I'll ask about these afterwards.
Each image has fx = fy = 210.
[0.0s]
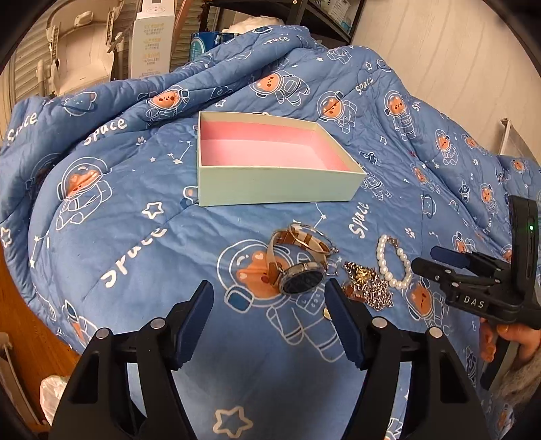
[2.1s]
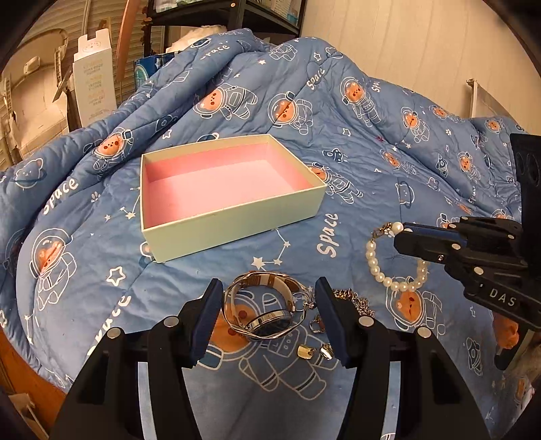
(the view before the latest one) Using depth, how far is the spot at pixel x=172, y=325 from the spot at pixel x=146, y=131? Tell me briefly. They're about 31.7 centimeters apart.
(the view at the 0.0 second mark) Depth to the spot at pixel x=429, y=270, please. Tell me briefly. Roughly 16.4 centimeters.
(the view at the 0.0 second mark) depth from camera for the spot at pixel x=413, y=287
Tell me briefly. Roughly 20.5 centimeters from the viewpoint.
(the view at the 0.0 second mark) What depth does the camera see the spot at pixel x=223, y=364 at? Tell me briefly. The depth is 11.3 centimeters.
